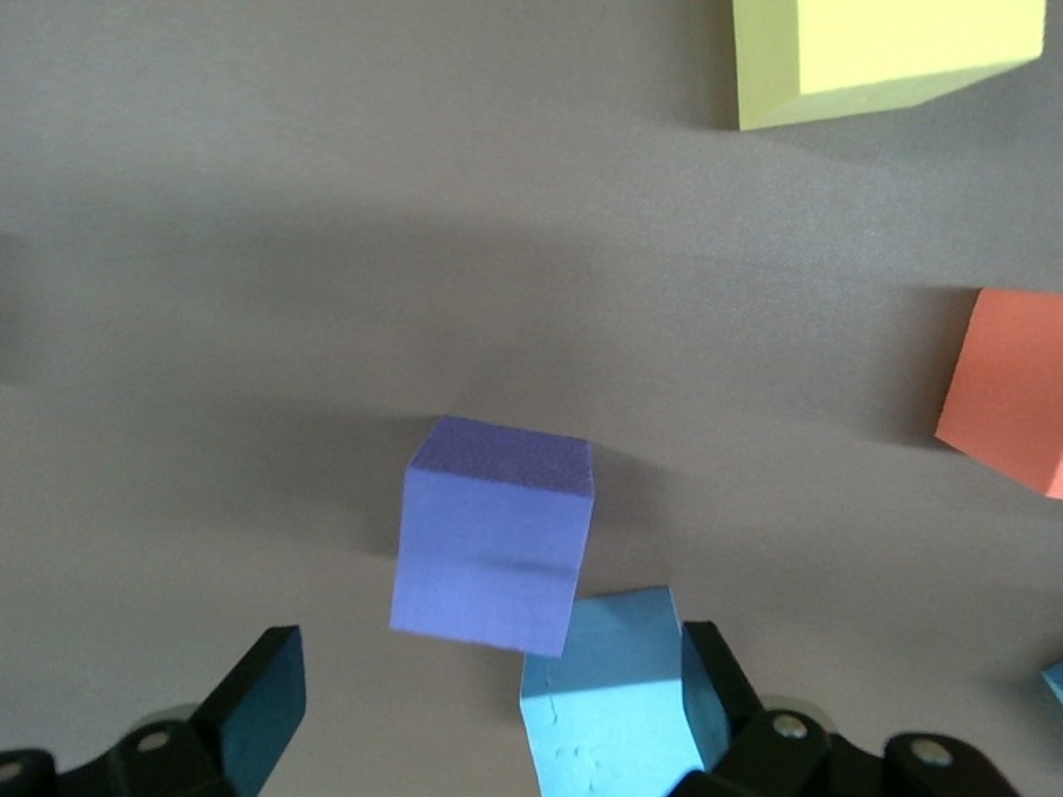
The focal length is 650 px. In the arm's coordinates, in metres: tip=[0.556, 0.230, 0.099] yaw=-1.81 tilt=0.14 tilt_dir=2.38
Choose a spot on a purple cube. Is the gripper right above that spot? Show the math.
Purple cube: at (495, 537)
Spot straight below the gripper: (510, 553)
Offset right in the picture ≈ -0.005 m
Offset up in the picture ≈ 0.006 m
Picture right, in the arm's axes = (cos(yaw), sin(yaw)) = (cos(-1.81), sin(-1.81)) = (-0.237, -0.972)
Picture up, in the arm's axes = (-sin(yaw), cos(yaw)) = (0.972, -0.237)
Move = offset right × picture right + offset up × picture up = -0.005 × (-0.237, -0.972) + 0.006 × (0.972, -0.237) = (0.007, 0.003) m
New position = tip + move = (0.556, 0.230) + (0.007, 0.003) = (0.563, 0.233) m
Length of the move = √(0.007² + 0.003²) = 0.008 m
Lined up (within 0.02 m)? 0.008 < 0.02, so yes
